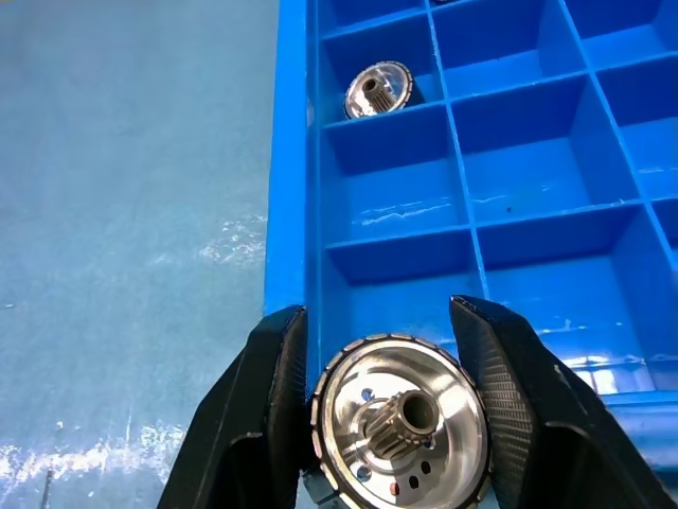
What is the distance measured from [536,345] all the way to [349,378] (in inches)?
1.50

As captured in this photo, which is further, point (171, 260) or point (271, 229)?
point (171, 260)

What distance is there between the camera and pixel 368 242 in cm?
14.3

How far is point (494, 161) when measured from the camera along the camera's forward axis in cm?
18.3

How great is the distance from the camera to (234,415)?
66 mm

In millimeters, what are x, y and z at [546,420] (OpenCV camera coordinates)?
(31, 24, 62)

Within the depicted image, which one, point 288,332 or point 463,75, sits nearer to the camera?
point 288,332

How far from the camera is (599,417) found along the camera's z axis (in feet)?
0.206

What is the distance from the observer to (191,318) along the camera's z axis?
0.197 metres

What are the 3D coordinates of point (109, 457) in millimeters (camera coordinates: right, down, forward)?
(-100, 86, 179)

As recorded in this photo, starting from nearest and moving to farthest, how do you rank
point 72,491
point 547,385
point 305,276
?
point 547,385 < point 305,276 < point 72,491

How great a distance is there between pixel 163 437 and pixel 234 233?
9.8 cm

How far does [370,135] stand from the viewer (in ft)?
0.580

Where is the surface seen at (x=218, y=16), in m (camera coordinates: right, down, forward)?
(-0.088, -0.176, 0.299)

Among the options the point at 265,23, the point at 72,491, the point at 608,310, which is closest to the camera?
the point at 608,310

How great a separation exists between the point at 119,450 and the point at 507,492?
6.69 inches

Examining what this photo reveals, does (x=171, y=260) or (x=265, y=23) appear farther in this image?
(x=265, y=23)

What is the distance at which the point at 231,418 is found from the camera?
2.59 inches

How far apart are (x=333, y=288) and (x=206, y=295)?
0.081 m

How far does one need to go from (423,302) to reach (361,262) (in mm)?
30

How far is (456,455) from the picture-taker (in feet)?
0.266

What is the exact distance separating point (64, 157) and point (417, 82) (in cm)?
23.1

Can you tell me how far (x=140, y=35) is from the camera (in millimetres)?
314
